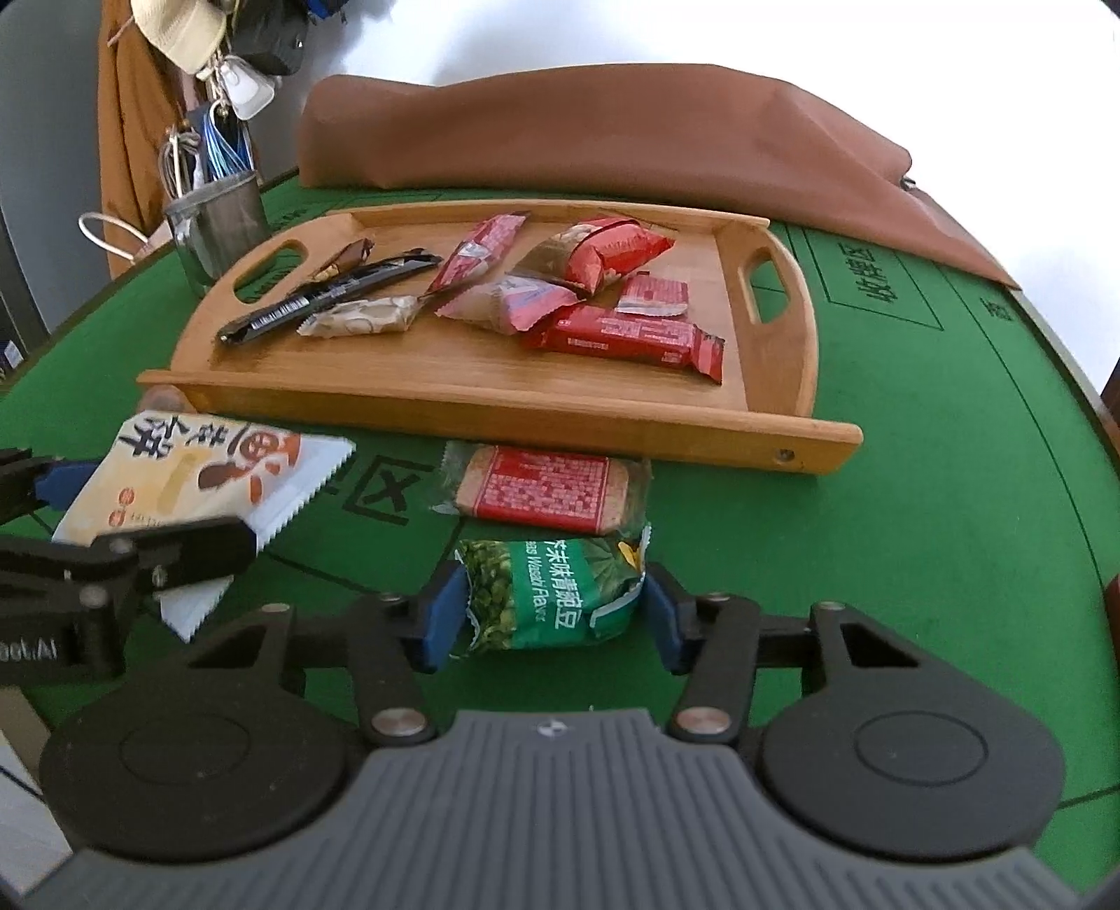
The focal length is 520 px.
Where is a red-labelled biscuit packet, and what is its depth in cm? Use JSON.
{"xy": [554, 491], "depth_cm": 19.7}
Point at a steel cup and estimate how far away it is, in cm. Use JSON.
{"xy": [218, 225], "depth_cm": 33.1}
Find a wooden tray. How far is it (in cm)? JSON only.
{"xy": [491, 407], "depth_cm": 20.3}
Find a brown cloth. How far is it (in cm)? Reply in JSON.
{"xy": [631, 134], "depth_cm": 47.2}
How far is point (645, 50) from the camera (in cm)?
72.2
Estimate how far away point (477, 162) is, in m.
0.492
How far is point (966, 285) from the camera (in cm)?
35.1
